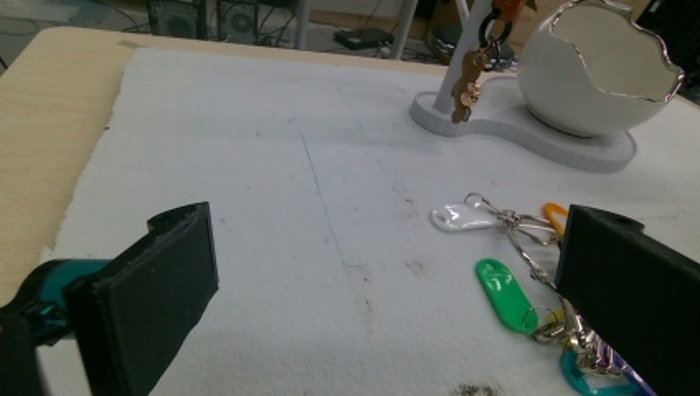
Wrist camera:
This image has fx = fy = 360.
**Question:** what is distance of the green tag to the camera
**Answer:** About 201 millimeters

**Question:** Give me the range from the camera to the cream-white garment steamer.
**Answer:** No cream-white garment steamer in view, so I can't say.

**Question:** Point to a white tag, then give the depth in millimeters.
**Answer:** (458, 218), 245 millimeters

